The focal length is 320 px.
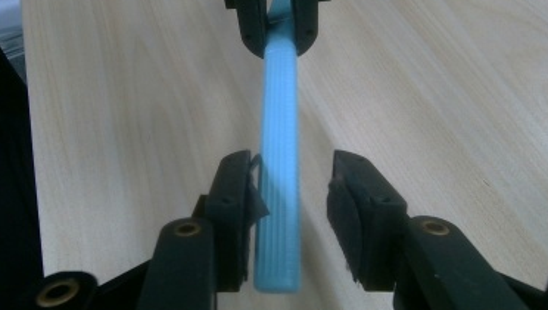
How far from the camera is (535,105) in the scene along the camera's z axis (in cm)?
15.4

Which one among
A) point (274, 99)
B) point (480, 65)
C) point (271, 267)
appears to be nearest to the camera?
point (271, 267)

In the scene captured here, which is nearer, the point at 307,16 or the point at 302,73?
the point at 307,16

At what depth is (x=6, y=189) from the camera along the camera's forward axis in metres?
0.22

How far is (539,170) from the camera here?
14.1cm

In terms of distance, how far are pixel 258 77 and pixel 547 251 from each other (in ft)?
0.48

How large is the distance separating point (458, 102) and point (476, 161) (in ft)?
0.10

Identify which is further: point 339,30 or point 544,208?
point 339,30

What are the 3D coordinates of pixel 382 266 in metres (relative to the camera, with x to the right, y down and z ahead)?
(0.024, 0.025, 0.072)

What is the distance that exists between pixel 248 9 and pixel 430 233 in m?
0.09

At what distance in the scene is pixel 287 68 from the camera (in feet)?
0.38

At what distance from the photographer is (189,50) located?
179mm

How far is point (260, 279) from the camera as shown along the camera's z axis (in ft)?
0.24

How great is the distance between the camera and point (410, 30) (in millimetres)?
177

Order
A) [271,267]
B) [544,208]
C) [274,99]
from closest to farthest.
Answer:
[271,267] < [274,99] < [544,208]

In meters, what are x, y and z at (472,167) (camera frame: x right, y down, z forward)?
(0.087, 0.006, 0.143)

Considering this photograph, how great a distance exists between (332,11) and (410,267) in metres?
0.16

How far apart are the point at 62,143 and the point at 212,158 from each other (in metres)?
0.08

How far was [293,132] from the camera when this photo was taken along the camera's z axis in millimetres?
106

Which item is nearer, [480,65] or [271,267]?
[271,267]

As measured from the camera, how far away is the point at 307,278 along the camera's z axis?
0.13m

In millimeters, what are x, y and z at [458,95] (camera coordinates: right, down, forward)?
(90, -29, 158)

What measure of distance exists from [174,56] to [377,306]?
0.16 metres
